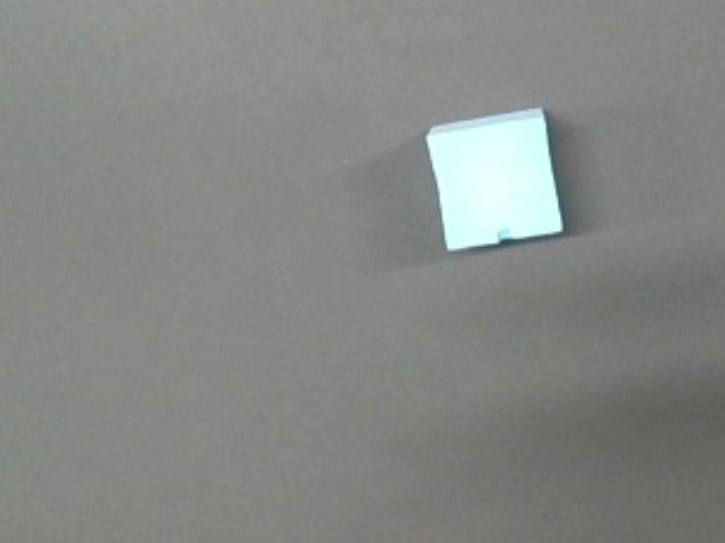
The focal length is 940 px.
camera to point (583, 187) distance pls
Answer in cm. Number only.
52

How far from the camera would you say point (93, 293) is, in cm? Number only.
58

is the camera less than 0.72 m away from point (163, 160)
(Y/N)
Y.

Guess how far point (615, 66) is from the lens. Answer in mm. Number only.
505

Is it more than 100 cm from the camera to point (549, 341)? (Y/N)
N.

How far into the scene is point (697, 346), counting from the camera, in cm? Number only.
53

